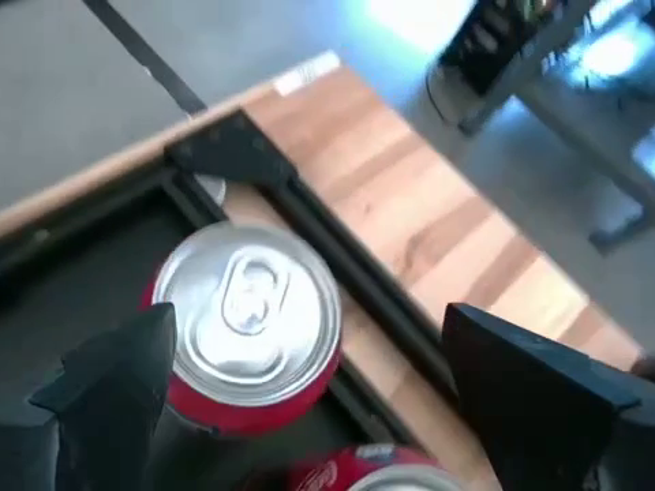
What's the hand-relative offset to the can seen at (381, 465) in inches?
Move 0.8 inches to the right, 1.7 inches down and 0.1 inches back.
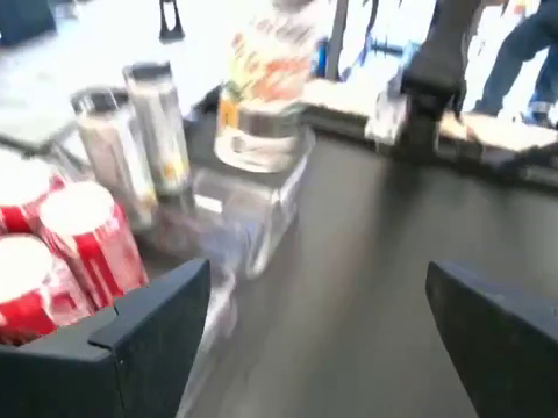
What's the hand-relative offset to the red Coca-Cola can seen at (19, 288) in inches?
Move 7.5 inches to the left, 3.1 inches down and 4.8 inches forward.
